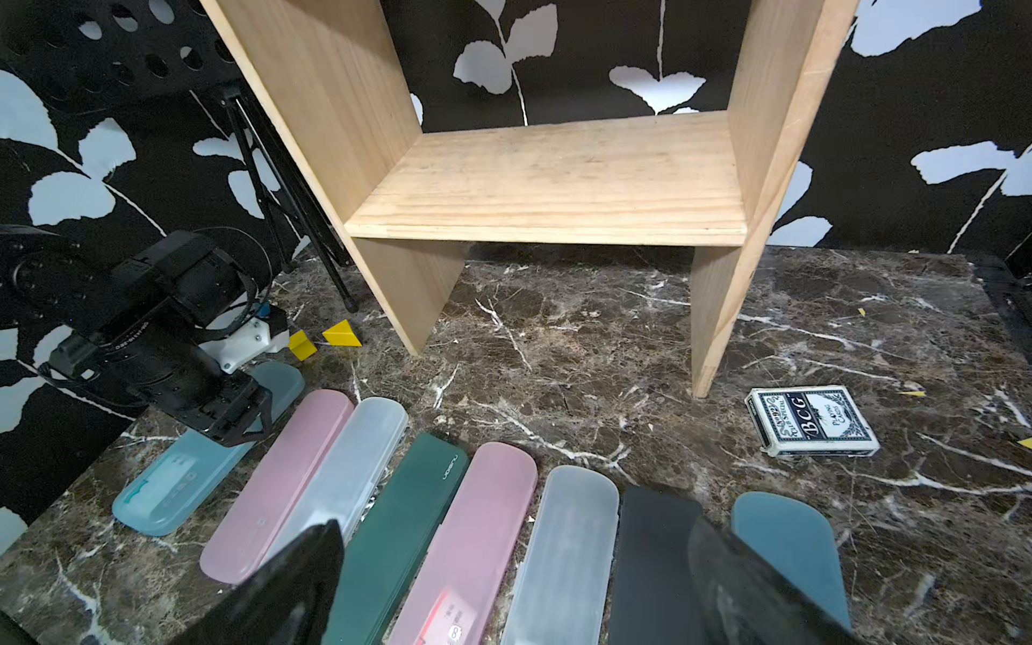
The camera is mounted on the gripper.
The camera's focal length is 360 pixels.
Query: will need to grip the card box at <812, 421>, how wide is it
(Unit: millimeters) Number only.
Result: 70
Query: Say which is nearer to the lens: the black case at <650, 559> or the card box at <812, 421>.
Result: black case
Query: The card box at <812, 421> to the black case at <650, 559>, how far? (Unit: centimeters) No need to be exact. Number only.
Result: 21
